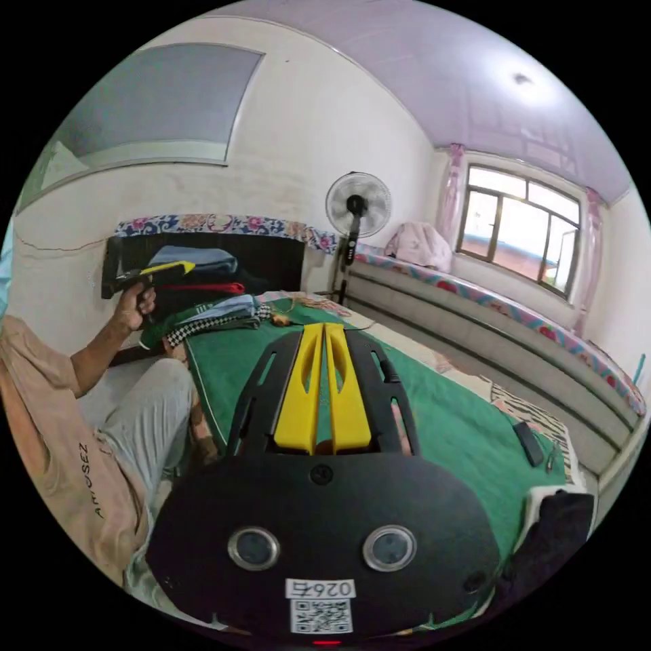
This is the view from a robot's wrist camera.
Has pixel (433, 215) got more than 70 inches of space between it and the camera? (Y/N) Y
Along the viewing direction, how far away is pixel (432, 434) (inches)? About 18.3 inches
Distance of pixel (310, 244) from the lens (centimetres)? About 160.7 centimetres
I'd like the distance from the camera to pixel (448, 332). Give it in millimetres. About 1319 millimetres
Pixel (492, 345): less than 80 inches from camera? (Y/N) Y
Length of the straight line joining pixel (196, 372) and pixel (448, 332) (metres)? About 1.603 metres
